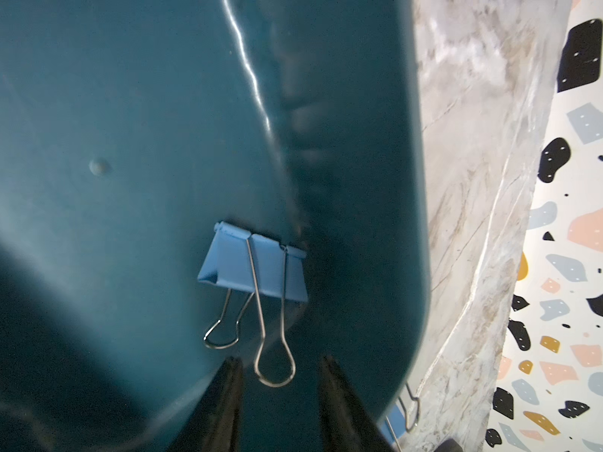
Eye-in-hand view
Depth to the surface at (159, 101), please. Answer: 0.089 m
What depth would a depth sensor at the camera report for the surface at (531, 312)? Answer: 0.402 m
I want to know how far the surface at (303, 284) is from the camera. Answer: 0.135 m
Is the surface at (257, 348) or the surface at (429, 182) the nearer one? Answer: the surface at (257, 348)
